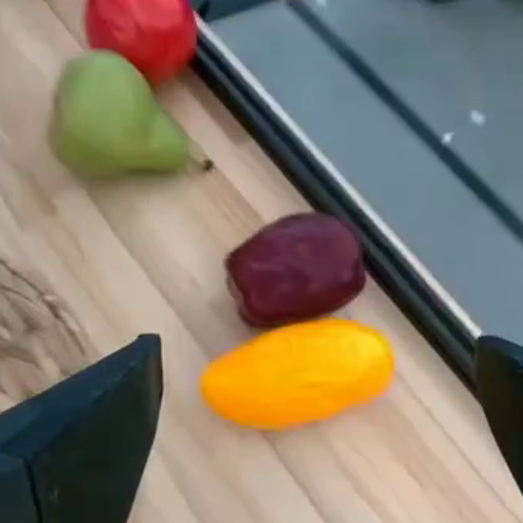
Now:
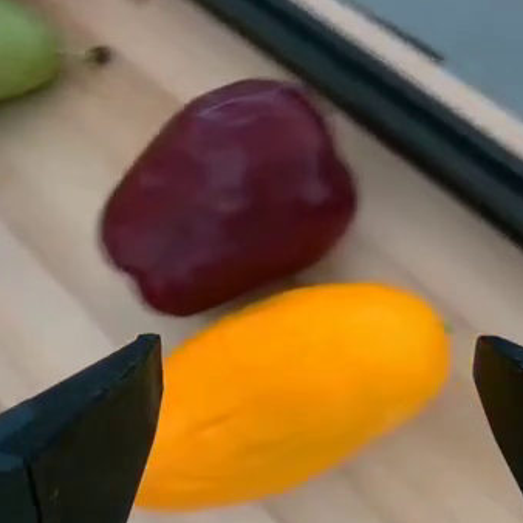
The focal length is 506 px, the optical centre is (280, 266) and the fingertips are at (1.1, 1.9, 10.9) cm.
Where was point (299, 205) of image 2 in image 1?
[337, 280]
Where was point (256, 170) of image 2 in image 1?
[323, 259]
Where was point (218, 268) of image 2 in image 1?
[291, 303]
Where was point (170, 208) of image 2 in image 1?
[275, 264]
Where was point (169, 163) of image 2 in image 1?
[271, 245]
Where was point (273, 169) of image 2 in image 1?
[331, 260]
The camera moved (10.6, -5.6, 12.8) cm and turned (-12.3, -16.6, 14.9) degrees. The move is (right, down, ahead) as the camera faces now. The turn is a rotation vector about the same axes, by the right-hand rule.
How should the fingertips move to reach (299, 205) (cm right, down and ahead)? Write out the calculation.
In image 1: (337, 280)
Lens distortion: small
With the camera's turn undone = (337, 280) rotated by (12.3, 16.6, -14.9) degrees = (484, 130)
Disparity in x = 484 - 299 = 185 px
Pixels from centre = 484 - 280 = 204 px
Depth = (focal length * move right - pixels from centre * move ahead) / disparity = (506 * 10.6 - 204 * 12.8) / 185 = (5363.6 - 2611.2) / 185 = 2752.4 / 185 = 14.9 cm
Right of the camera = (x - centre x) * depth / focal length = (299 - 280) * 14.9 / 506 = 0.6 cm
Down from the camera = (y - centre y) * depth / focal length = (205 - 266) * 14.9 / 506 = -1.8 cm
Offset = (right, down, depth) - fingertips = (0.6, -1.8, 14.9) - (1.1, 1.9, 10.9) = (-0.5, -3.7, 4.0) cm
Between the fingers? no
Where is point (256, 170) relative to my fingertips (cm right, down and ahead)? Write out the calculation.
In image 1: (323, 259)
Lens distortion: small
With the camera's turn undone = (323, 259) rotated by (12.3, 16.6, -14.9) degrees = (463, 112)
Disparity in x = 463 - 256 = 207 px
Pixels from centre = 463 - 280 = 183 px
Depth = (focal length * move right - pixels from centre * move ahead) / disparity = (506 * 10.6 - 183 * 12.8) / 207 = (5363.6 - 2342.4) / 207 = 3021.2 / 207 = 14.6 cm
Right of the camera = (x - centre x) * depth / focal length = (256 - 280) * 14.6 / 506 = -0.7 cm
Down from the camera = (y - centre y) * depth / focal length = (170 - 266) * 14.6 / 506 = -2.8 cm
Offset = (right, down, depth) - fingertips = (-0.7, -2.8, 14.6) - (1.1, 1.9, 10.9) = (-1.8, -4.7, 3.7) cm
Between the fingers? no
